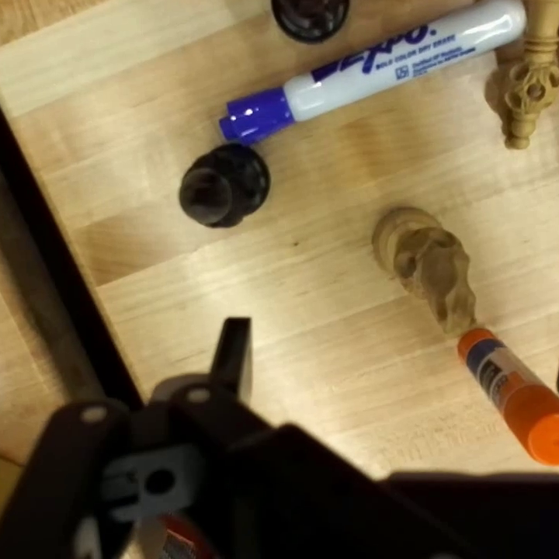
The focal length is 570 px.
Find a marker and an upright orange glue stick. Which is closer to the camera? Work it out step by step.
Marker: pixel (382, 71), depth ≈ 21.5 cm
Upright orange glue stick: pixel (522, 396), depth ≈ 18.7 cm
Depths: 18.7 < 21.5
Answer: upright orange glue stick
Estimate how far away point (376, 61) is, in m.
0.214
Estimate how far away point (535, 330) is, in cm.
25.8
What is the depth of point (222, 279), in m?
0.257
